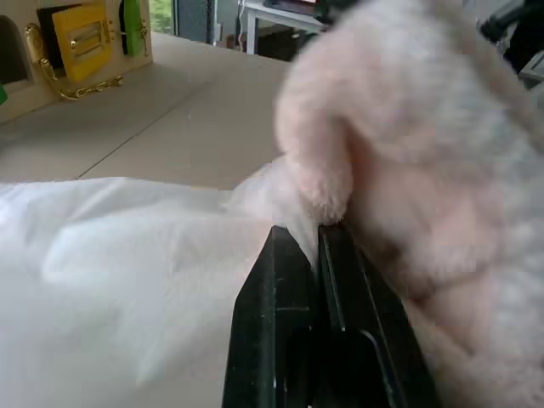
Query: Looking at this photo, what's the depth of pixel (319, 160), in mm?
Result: about 73 millimetres
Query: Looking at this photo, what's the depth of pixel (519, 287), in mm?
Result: about 63 millimetres
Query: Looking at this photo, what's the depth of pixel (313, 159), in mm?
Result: about 74 millimetres
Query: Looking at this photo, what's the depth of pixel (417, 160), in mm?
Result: about 71 millimetres
